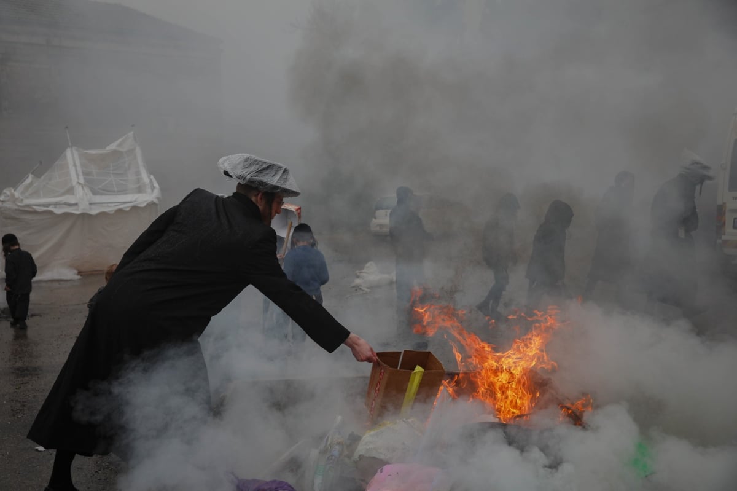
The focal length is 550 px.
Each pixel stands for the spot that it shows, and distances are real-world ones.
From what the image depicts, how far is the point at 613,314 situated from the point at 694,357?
796 mm

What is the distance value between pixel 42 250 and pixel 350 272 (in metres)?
4.62

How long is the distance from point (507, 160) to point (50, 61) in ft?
39.6

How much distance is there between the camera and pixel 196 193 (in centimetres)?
220

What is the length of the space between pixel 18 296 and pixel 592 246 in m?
6.51

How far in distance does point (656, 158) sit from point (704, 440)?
3.31 m

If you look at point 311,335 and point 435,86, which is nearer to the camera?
point 311,335

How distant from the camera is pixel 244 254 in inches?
80.0

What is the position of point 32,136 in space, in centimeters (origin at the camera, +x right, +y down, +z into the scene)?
(-908, -294, 1489)

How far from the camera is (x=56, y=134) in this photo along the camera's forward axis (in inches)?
590

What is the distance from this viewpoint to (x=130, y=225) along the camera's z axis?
8711 millimetres

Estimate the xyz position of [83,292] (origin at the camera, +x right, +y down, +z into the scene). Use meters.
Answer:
(-3.97, 0.66, 7.66)

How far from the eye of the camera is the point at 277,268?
6.84 ft

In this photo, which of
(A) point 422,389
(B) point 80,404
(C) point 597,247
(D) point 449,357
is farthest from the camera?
(C) point 597,247

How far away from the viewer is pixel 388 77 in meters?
6.43

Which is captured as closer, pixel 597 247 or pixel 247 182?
pixel 247 182

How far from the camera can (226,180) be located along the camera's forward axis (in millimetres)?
11242

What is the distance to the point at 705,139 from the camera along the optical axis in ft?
18.9

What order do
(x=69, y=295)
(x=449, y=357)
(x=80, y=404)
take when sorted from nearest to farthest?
(x=80, y=404) < (x=449, y=357) < (x=69, y=295)

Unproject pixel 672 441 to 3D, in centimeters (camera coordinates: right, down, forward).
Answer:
(124, 80, 224)

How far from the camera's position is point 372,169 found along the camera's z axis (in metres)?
7.77

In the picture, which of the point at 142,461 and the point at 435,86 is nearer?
the point at 142,461

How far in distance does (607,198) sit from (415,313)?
6.89ft
